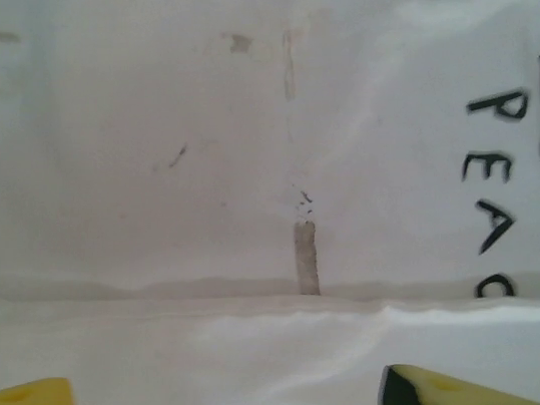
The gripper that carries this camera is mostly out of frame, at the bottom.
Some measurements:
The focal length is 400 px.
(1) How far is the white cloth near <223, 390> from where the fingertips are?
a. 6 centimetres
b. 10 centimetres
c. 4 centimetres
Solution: b. 10 centimetres
